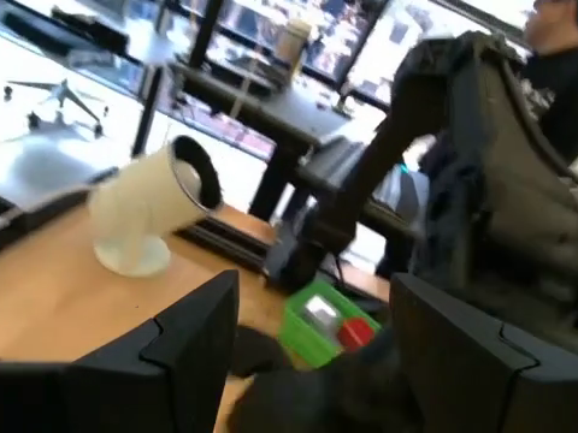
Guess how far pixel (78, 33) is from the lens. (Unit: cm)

168

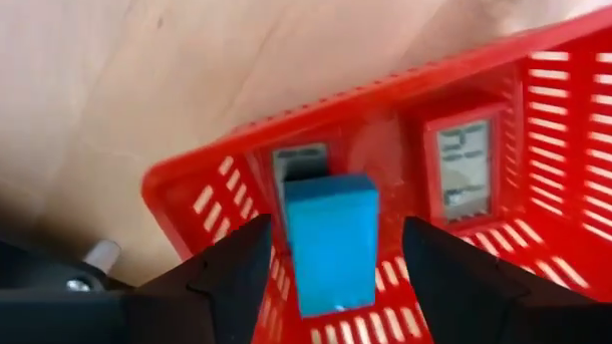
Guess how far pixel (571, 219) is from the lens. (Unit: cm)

13

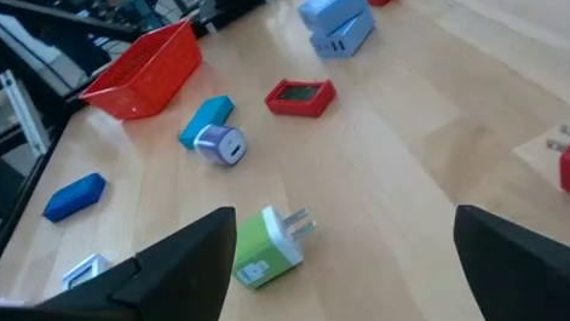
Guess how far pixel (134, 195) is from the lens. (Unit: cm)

41

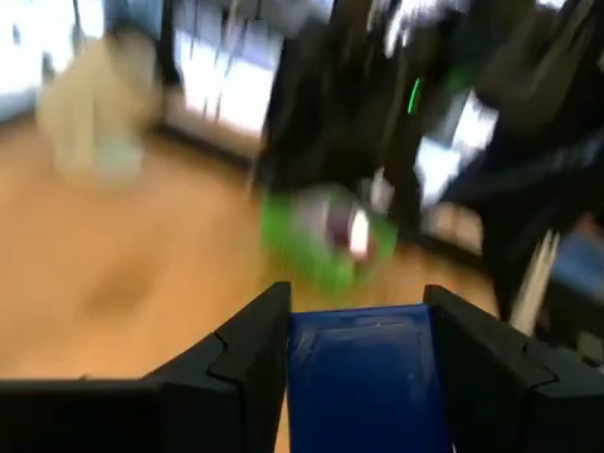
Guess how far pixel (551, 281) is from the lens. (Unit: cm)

66

